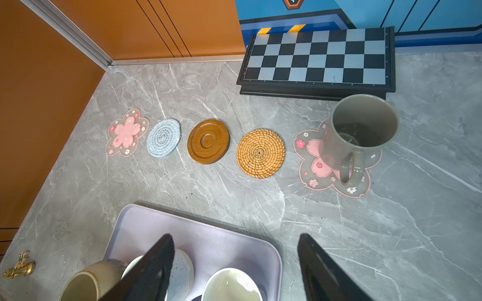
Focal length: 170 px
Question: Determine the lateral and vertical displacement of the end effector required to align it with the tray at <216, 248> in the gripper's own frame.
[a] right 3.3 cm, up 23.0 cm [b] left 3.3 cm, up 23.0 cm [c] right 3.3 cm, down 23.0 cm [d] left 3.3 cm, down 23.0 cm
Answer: d

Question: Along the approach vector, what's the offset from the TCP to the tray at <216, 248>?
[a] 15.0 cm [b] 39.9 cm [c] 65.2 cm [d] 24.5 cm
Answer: a

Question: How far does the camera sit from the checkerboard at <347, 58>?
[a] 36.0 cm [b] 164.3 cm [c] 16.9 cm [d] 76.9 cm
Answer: a

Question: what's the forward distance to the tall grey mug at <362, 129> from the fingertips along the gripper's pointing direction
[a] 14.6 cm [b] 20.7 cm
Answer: b

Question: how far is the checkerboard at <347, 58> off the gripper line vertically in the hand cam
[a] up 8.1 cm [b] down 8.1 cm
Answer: a

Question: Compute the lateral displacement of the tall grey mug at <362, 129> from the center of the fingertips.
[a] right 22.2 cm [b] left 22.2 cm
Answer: a

